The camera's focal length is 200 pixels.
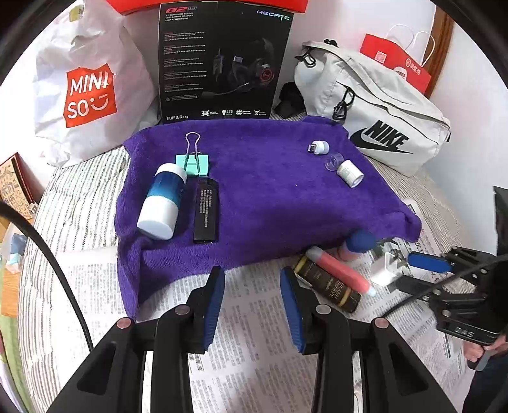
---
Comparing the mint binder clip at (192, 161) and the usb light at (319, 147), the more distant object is the usb light.
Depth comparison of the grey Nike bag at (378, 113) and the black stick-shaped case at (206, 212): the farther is the grey Nike bag.
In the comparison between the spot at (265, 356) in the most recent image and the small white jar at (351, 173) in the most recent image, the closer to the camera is the spot at (265, 356) in the most recent image.
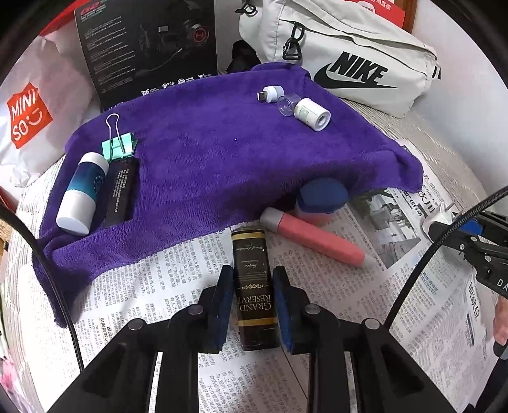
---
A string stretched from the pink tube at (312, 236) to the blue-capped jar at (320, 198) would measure 2.6 centimeters.
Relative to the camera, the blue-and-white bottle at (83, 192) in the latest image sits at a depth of 12.0 centimeters.
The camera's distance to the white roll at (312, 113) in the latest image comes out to 18.9 centimeters.
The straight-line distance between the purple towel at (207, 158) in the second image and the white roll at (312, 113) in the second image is 11.8 centimeters.
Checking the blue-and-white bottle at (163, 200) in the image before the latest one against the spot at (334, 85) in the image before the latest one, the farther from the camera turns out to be the spot at (334, 85) in the image before the latest one.
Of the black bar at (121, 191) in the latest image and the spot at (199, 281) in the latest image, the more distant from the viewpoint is the black bar at (121, 191) in the latest image.
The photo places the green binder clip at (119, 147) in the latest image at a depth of 17.5 centimeters.
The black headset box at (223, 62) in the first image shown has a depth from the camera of 25.8 centimeters.
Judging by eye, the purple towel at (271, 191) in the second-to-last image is 23.7 centimeters from the camera.
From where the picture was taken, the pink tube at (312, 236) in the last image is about 12.6 centimeters away.
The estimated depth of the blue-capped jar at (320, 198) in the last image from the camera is 11.8 centimeters.
